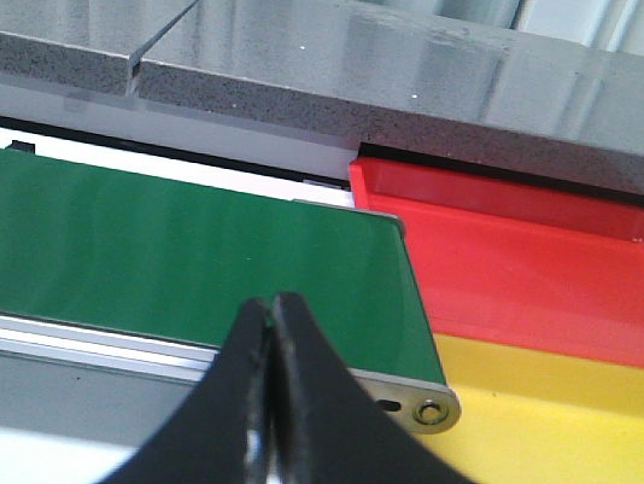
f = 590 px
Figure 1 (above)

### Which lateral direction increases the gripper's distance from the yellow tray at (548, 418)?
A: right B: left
B

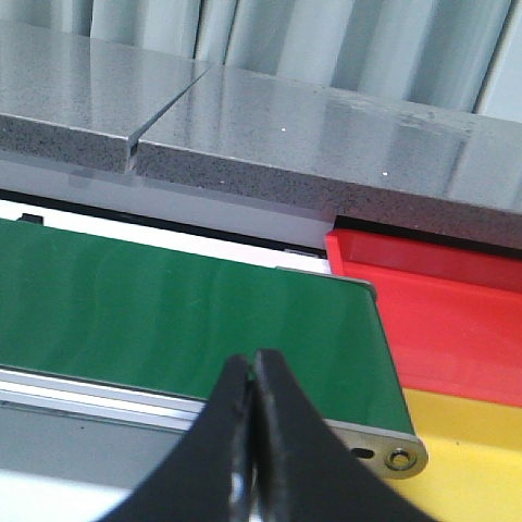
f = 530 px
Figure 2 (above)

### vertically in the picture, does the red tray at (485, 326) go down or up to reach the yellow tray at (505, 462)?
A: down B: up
A

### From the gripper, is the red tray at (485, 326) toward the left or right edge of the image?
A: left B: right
B

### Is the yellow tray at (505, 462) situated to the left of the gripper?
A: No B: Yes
A

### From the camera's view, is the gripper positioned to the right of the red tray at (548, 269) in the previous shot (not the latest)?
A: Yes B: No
B

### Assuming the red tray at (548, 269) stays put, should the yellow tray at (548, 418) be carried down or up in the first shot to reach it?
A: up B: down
A

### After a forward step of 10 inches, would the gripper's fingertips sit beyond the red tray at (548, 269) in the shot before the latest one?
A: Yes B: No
B

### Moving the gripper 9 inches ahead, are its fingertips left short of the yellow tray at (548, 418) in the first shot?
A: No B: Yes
A

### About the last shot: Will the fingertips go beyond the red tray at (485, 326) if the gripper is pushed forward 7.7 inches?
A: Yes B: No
B

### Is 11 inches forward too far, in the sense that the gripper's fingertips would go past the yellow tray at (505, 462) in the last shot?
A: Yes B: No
A

